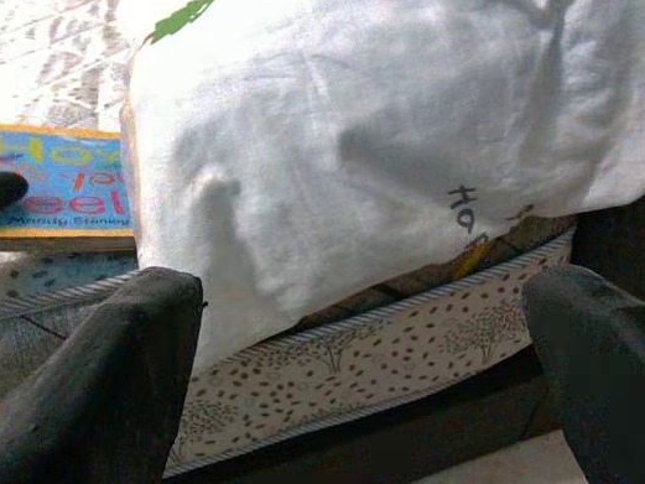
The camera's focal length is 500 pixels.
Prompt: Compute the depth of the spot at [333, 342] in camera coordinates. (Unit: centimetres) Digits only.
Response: 37.2

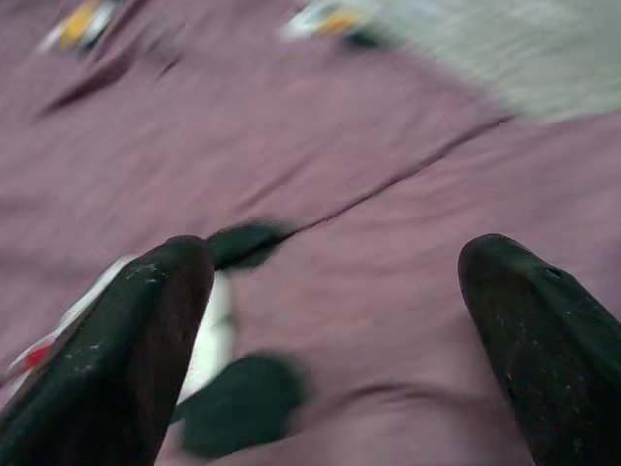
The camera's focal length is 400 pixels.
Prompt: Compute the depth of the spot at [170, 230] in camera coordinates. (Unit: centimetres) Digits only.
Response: 22.7

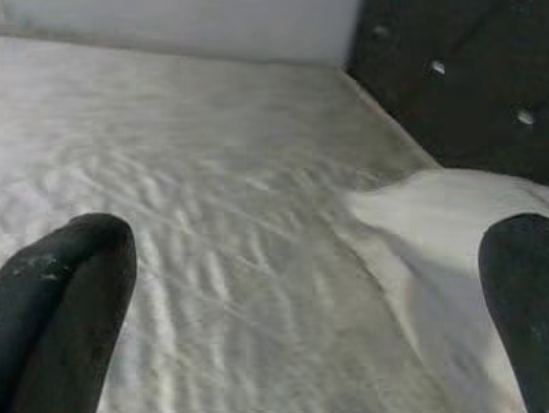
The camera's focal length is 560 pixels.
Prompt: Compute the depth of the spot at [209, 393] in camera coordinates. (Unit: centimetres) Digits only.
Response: 53.7

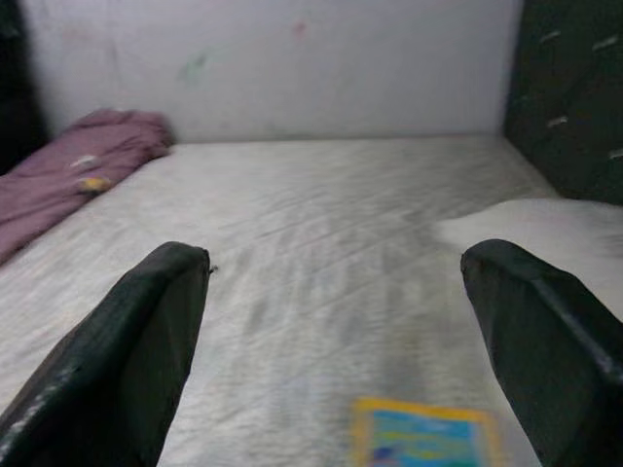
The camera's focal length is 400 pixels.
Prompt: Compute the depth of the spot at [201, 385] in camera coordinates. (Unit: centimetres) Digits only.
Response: 55.0

